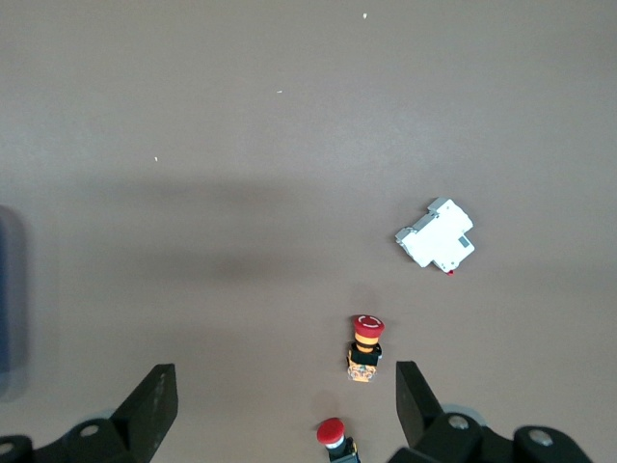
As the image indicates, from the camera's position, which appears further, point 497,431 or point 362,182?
point 497,431

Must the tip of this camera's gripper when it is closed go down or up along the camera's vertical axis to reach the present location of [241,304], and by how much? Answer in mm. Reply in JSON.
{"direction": "down", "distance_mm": 31}

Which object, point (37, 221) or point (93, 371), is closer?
point (37, 221)

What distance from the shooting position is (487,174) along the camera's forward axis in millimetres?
450

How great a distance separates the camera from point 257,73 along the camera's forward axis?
0.429 metres

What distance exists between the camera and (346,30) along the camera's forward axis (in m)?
0.421

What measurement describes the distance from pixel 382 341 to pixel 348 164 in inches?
9.16

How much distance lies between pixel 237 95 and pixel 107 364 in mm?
385

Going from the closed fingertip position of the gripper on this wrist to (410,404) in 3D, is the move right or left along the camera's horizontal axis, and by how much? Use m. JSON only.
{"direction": "right", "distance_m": 0.045}

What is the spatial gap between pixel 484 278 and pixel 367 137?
0.232 m

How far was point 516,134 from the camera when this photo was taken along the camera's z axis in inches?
17.41

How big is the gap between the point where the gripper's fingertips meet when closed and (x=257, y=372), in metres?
0.357

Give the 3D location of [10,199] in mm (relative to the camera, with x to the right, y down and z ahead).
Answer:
(-366, -41, 450)

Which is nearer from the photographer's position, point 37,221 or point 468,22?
point 468,22

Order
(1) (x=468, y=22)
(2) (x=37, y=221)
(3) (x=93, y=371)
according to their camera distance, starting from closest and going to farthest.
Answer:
(1) (x=468, y=22) < (2) (x=37, y=221) < (3) (x=93, y=371)

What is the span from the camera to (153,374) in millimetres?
137

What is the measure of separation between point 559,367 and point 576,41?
0.405 metres

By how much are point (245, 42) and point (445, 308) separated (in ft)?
1.326

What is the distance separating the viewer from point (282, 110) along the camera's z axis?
1.431 ft

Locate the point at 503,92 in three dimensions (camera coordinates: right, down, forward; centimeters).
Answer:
(22.6, -16.5, 43.4)

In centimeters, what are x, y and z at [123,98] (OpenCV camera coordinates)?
(-21.8, -15.7, 43.2)

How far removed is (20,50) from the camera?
42.2 cm

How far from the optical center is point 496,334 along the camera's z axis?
1.593ft

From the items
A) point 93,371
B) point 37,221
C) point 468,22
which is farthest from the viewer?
point 93,371

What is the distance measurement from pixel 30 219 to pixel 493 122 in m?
0.573

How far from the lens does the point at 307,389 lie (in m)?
0.498

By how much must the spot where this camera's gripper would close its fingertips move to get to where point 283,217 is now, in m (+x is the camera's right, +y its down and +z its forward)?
(-0.022, -0.079, 0.294)
